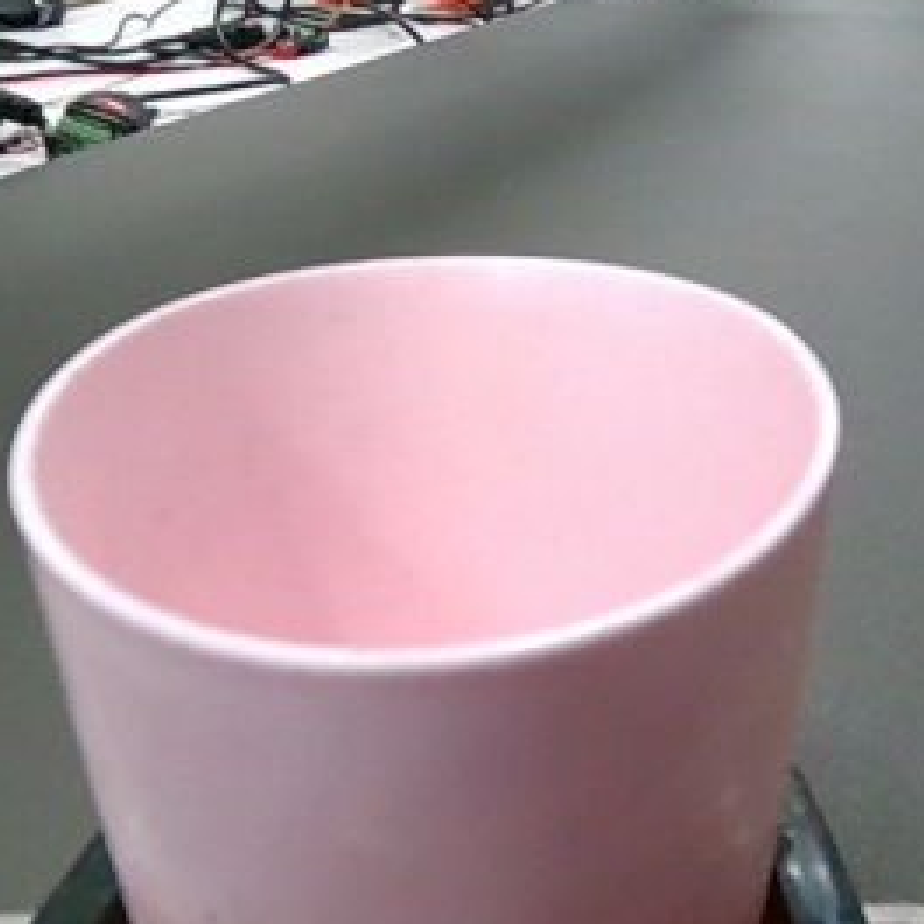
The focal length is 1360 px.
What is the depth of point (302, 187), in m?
0.542
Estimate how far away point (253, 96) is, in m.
0.773
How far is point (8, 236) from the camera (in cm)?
47.9
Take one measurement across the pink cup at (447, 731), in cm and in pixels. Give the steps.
Physical size ≈ 5.5 cm
Edge pixels: (78, 731), (792, 731)
Apparent size = 792 - 78 = 714 px
